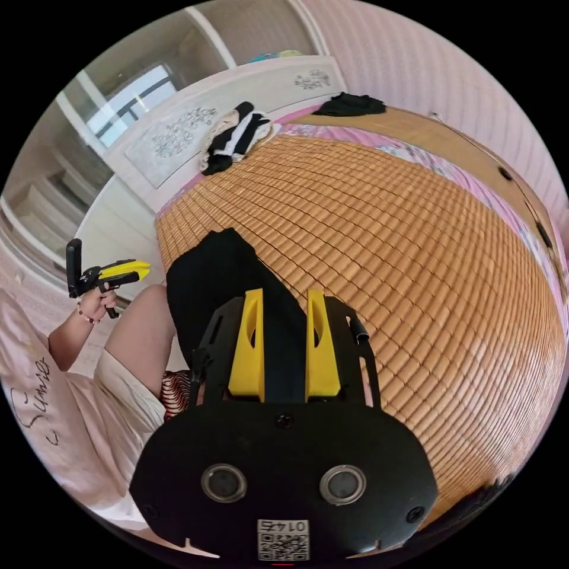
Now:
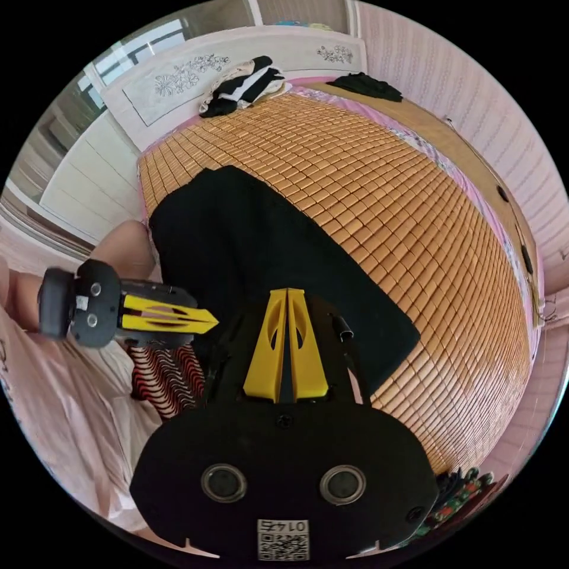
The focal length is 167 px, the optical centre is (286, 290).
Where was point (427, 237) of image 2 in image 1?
[433, 260]
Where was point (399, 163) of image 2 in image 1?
[393, 185]
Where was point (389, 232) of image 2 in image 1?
[390, 267]
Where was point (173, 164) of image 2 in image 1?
[184, 228]
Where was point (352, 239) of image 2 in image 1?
[350, 285]
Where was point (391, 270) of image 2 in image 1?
[395, 308]
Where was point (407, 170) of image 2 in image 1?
[402, 190]
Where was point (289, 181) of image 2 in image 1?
[284, 236]
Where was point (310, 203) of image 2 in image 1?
[305, 255]
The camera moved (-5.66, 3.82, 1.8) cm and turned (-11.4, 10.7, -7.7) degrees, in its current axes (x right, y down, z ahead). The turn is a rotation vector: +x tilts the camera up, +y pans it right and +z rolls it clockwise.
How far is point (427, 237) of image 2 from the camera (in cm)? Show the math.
Same point in image 1: (433, 260)
Lens distortion: too large to triangulate
Depth ≈ 27.9 cm
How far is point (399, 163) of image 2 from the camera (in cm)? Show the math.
Same point in image 1: (393, 185)
Lens distortion: too large to triangulate
Depth ≈ 33.1 cm
